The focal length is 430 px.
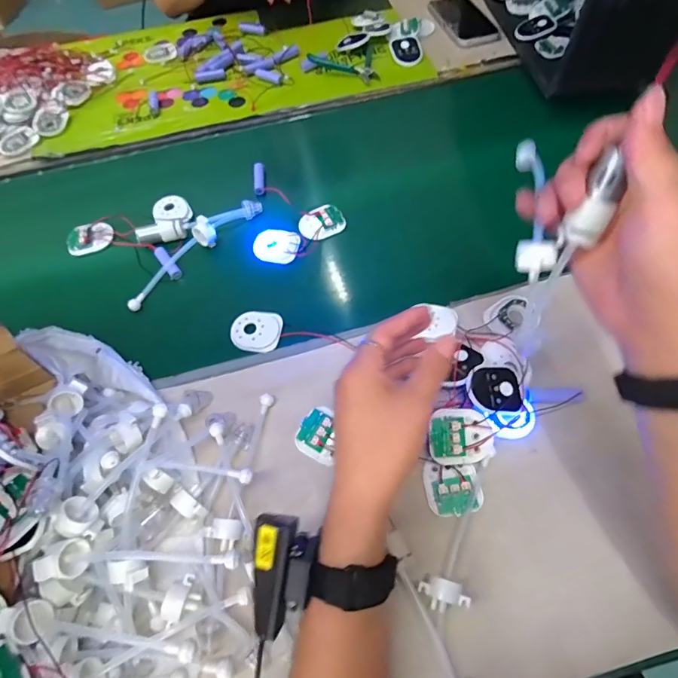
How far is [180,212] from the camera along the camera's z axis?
600 mm

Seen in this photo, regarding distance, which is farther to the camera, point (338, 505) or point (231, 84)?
point (231, 84)

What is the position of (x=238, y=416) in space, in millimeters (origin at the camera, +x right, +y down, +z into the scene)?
(-102, 78, 440)

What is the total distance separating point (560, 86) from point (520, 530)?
60.2 centimetres

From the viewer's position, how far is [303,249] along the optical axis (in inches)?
21.36

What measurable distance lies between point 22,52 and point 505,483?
1069 mm

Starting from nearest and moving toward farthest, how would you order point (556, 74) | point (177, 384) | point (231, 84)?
point (177, 384), point (556, 74), point (231, 84)

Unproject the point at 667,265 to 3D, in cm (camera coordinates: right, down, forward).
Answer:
(18.3, -4.1, 24.1)

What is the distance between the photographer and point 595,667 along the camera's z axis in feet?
1.087

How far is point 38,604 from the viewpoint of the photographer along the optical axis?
0.320 m

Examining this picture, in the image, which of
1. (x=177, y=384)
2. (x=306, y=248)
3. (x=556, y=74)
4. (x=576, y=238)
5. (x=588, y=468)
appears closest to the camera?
(x=576, y=238)

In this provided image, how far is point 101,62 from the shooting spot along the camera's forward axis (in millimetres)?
785

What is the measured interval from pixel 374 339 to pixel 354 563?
15.0 centimetres

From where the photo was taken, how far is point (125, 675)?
0.336 meters

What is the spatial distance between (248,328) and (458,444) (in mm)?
259

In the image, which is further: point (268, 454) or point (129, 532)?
point (268, 454)

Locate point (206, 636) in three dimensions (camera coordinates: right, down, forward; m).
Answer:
(-0.106, 0.239, 0.348)

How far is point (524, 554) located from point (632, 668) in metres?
0.101

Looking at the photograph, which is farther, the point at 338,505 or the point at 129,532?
the point at 129,532

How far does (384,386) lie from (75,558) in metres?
0.270

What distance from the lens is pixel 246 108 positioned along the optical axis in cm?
69.8

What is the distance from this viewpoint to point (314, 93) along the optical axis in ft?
2.331

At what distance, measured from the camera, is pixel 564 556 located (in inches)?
14.58
